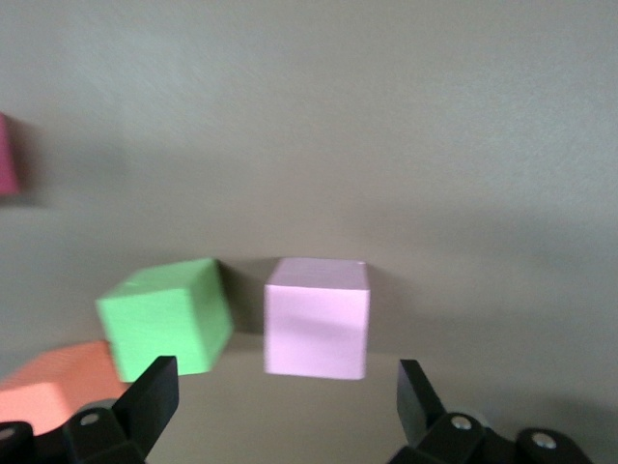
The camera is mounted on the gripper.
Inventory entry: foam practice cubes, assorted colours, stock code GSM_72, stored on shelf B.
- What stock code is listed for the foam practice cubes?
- GSM_72
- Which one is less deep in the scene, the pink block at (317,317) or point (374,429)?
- The closer one is the pink block at (317,317).
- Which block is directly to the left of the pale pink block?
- The green block is directly to its left.
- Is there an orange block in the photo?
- Yes, there is.
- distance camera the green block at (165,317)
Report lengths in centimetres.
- Close to 23.6 centimetres.
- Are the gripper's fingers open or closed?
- The gripper's fingers are open, with a gap between them.
